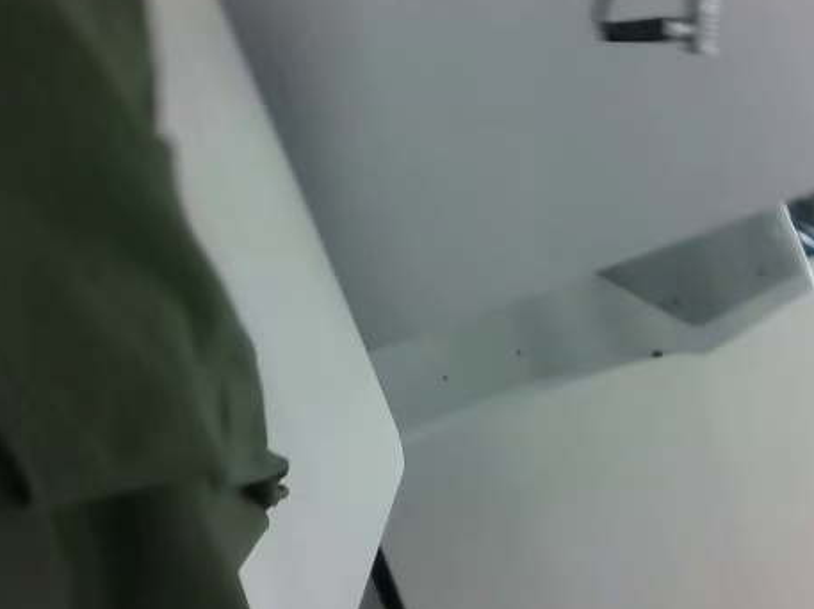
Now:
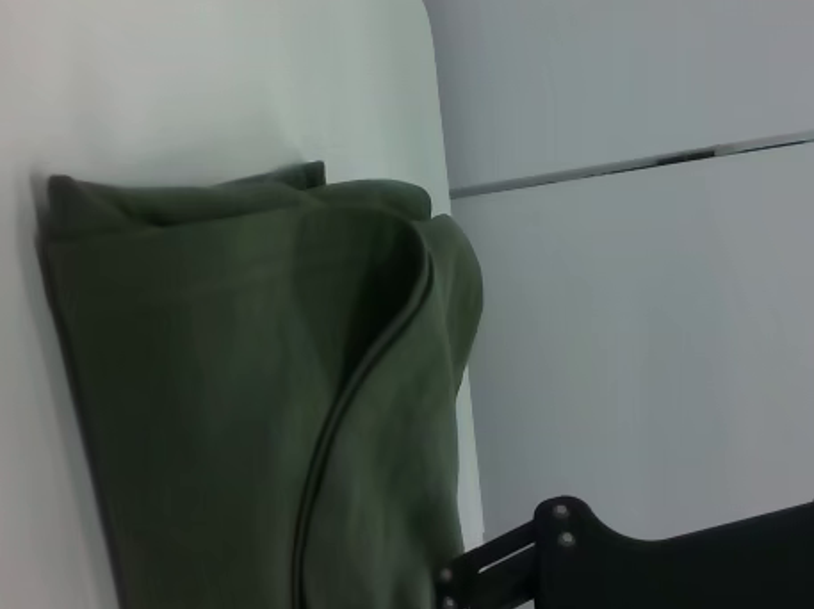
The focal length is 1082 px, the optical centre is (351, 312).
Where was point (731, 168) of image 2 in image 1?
out of view
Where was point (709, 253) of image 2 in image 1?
out of view
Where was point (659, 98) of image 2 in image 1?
out of view
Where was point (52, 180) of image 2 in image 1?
out of view
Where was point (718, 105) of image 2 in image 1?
out of view
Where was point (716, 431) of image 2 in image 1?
[529, 43]
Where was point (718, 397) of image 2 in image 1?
[523, 5]
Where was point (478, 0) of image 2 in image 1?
out of view
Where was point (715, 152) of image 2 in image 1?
out of view
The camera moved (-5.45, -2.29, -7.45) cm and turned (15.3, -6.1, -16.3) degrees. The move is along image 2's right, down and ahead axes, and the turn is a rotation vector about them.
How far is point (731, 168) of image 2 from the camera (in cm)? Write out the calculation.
Same point in image 1: out of view, so can't triangulate
Estimated depth ≈ 80.5 cm
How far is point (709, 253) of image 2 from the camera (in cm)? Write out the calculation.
Same point in image 1: out of view, so can't triangulate
Estimated depth ≈ 80.5 cm
